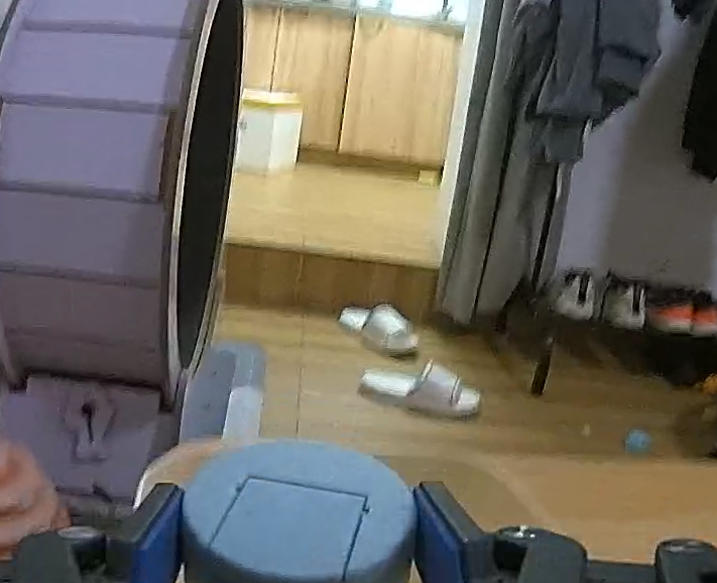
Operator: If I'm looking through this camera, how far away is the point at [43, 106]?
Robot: 88.6 cm
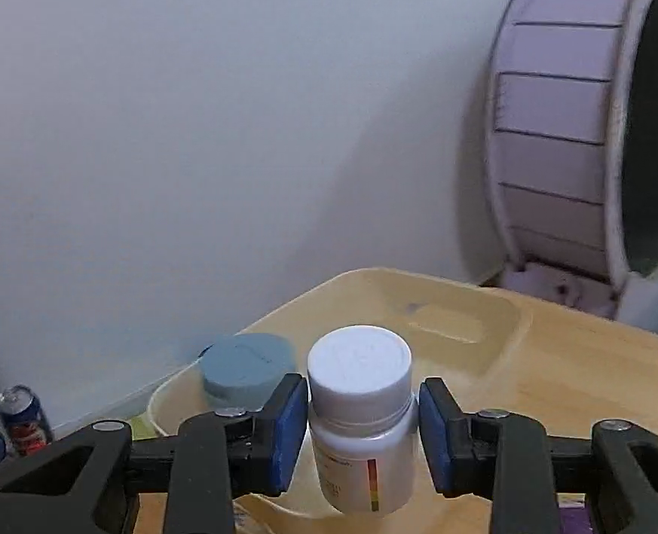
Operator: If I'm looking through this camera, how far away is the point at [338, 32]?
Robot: 93.2 cm
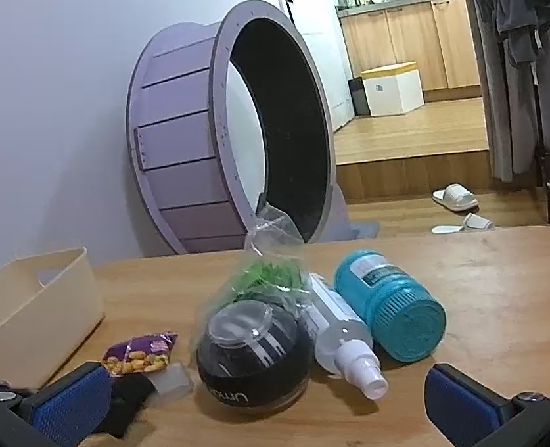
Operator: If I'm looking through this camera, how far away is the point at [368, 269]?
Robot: 32.5 cm
